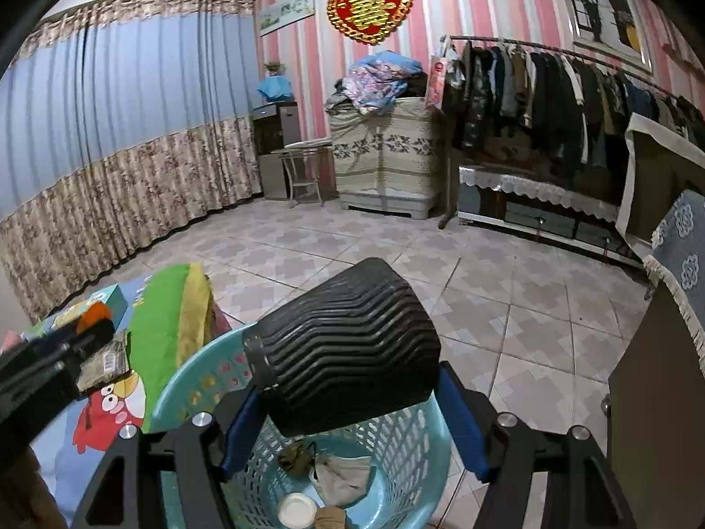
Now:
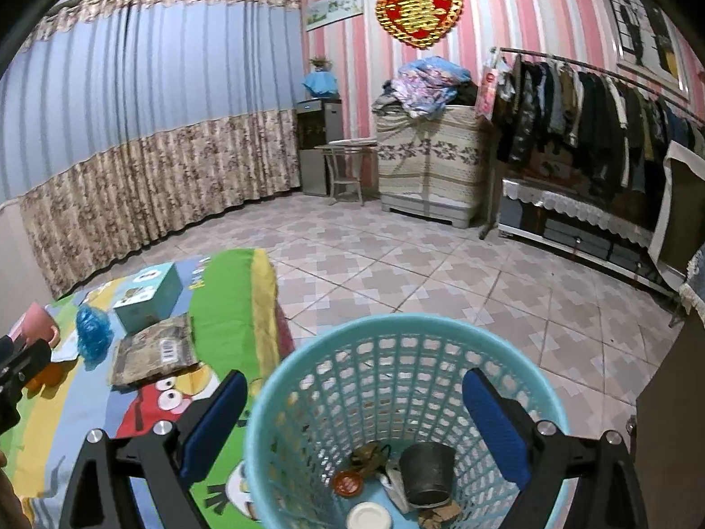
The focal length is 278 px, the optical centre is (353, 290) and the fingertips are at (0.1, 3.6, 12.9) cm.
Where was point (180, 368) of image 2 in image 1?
[116, 376]
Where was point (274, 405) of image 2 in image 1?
[175, 404]
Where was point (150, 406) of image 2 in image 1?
[96, 409]
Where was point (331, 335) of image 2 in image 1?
[228, 339]
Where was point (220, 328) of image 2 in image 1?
[149, 340]
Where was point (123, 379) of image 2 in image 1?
[78, 388]
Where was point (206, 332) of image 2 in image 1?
[138, 344]
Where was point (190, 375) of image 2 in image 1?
[124, 381]
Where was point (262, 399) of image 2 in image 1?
[163, 399]
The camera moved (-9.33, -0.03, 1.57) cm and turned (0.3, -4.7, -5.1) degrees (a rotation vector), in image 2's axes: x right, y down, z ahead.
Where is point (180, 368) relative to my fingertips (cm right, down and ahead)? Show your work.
Same point in image 1: (116, 376)
Lens distortion: too large to triangulate
Depth by eye ≈ 23.2 cm
Right of the camera ≈ -17.5 cm
Down from the camera ≈ 7.9 cm
Offset = (right, down, depth) - fingertips = (-17.5, 7.9, 23.2) - (0.1, 3.6, 12.9) = (-17.6, 4.3, 10.3) cm
Between the fingers? no
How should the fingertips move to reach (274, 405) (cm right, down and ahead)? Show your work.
Same point in image 1: (175, 404)
Lens distortion: too large to triangulate
Depth by eye ≈ 19.7 cm
Right of the camera ≈ -6.2 cm
Down from the camera ≈ 8.9 cm
Offset = (right, down, depth) - fingertips = (-6.2, 8.9, 19.7) - (0.1, 3.6, 12.9) = (-6.3, 5.3, 6.8) cm
Between the fingers? no
